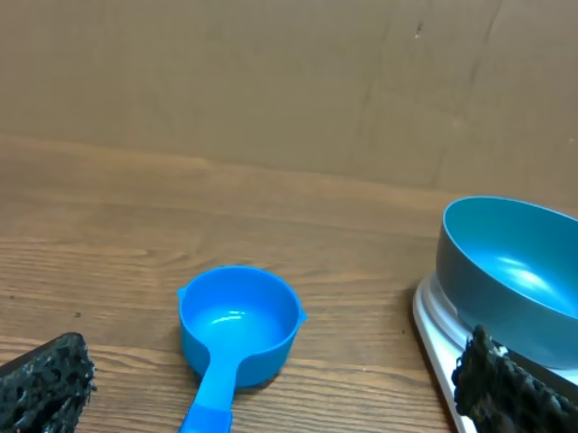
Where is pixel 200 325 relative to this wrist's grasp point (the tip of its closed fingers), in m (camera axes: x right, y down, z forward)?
(-0.065, 0.049, 0.202)

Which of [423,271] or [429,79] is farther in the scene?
[429,79]

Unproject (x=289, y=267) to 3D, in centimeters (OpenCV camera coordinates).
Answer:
(0.0, 5.3, 40.4)

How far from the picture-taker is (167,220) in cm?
44.2

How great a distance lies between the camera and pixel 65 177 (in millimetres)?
489

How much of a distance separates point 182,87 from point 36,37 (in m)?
0.201

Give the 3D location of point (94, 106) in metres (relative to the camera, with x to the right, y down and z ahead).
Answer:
(-0.288, -0.163, 0.571)

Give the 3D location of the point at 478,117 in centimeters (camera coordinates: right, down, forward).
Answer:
(29.1, -15.2, 60.1)

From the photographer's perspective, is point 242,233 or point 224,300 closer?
point 224,300

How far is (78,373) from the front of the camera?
0.091 meters

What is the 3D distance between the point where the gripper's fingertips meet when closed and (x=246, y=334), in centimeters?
22.1

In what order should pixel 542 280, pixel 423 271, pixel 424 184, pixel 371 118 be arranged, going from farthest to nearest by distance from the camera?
pixel 424 184 → pixel 371 118 → pixel 423 271 → pixel 542 280

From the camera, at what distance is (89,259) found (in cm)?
36.4

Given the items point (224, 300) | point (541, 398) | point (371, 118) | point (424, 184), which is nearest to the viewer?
point (541, 398)

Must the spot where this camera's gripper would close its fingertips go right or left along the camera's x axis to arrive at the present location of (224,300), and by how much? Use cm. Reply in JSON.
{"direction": "left", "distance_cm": 5.0}

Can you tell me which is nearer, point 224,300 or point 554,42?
point 224,300

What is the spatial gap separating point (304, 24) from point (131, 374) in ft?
1.544

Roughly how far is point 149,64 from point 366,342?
46.6 centimetres

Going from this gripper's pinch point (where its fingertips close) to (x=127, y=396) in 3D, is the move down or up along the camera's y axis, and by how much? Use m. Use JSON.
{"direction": "down", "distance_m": 0.085}

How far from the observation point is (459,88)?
22.75 inches

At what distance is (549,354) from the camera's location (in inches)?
10.44

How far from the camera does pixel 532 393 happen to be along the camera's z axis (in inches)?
2.88

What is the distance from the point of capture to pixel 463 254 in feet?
0.916

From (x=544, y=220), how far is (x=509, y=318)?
155mm

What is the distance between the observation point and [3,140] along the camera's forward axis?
555 millimetres

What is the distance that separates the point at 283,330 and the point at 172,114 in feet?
1.336

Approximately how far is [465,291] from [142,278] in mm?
271
